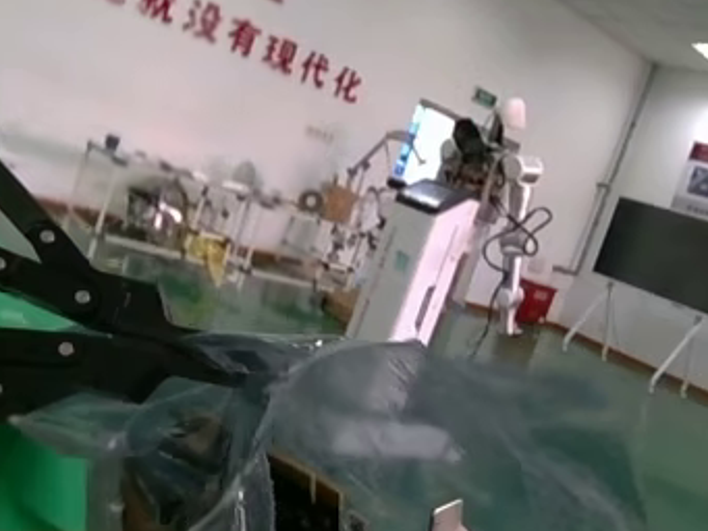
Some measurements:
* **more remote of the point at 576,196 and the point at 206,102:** the point at 576,196
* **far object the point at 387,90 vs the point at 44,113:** the point at 387,90
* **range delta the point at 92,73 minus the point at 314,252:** -0.91 m
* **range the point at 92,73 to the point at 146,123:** 0.50 m
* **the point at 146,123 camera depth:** 6.05 m
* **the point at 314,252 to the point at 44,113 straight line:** 2.29 m
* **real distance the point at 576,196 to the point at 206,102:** 3.72 m
